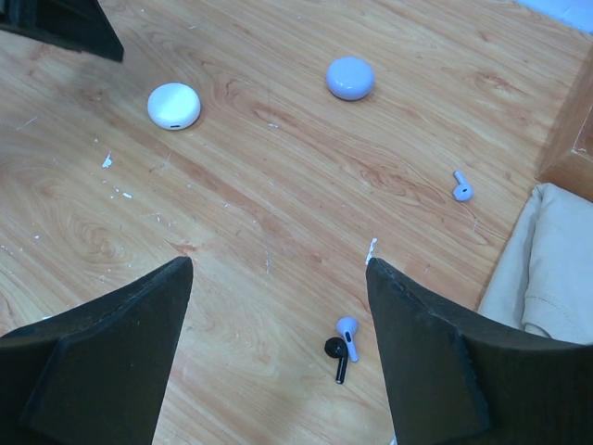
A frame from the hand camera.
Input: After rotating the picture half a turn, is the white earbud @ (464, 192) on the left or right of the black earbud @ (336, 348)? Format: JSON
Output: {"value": "left"}
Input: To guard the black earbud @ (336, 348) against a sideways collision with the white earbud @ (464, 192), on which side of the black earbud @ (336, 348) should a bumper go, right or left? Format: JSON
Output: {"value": "right"}
